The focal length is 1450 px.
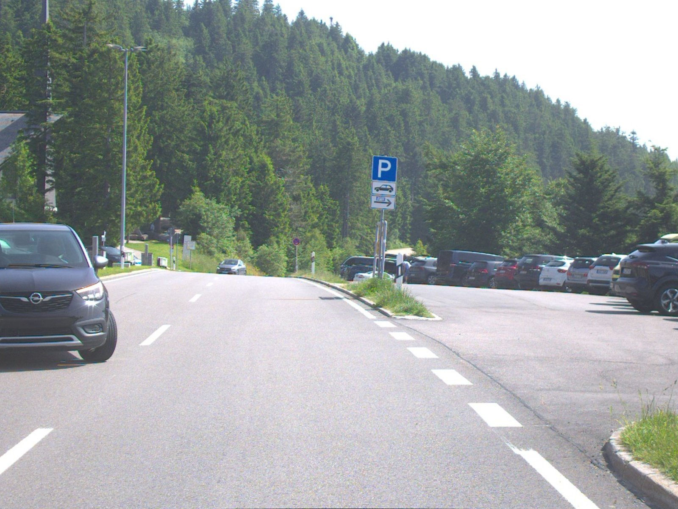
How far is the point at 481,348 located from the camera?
18789mm

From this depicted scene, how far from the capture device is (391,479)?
29.4ft

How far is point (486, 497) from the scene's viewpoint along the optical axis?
8297 mm

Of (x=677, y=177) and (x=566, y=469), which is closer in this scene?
(x=566, y=469)

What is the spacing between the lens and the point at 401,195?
34.5m

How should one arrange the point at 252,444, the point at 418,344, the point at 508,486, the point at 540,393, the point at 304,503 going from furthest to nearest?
the point at 418,344 > the point at 540,393 > the point at 252,444 > the point at 508,486 > the point at 304,503

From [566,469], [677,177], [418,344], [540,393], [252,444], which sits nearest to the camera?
[566,469]

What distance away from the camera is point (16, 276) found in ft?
52.2

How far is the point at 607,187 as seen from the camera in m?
77.3

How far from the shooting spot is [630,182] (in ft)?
256

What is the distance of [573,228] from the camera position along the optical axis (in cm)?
7802

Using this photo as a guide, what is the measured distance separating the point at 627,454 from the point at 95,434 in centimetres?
400

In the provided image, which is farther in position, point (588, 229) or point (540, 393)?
point (588, 229)

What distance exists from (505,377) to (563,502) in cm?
677

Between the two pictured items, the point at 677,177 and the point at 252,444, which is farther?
the point at 677,177

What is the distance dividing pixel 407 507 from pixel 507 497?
1.94ft

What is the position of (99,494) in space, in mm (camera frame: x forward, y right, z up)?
(8384, -1382, -1376)

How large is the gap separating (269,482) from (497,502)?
1.47 m

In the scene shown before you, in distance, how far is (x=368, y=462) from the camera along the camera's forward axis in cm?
961

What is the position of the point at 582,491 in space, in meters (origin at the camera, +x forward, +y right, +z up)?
(8.52, 1.43, -1.38)

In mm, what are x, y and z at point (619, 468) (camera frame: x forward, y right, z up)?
(9319, 1800, -1360)

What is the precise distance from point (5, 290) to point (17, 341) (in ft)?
1.85

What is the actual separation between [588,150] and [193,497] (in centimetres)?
7179
